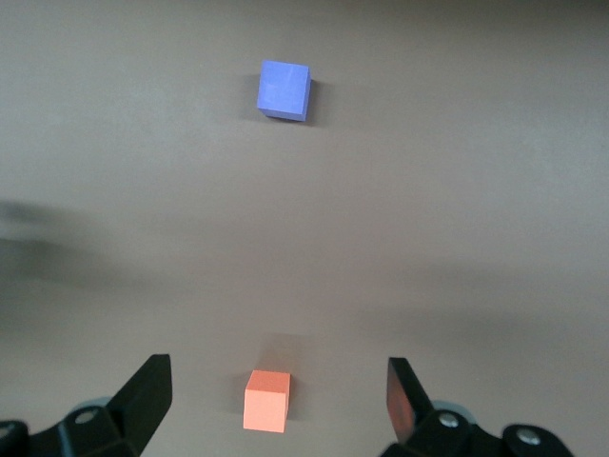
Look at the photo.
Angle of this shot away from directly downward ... 8°
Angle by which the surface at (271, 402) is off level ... 2°
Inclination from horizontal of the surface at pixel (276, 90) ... 1°
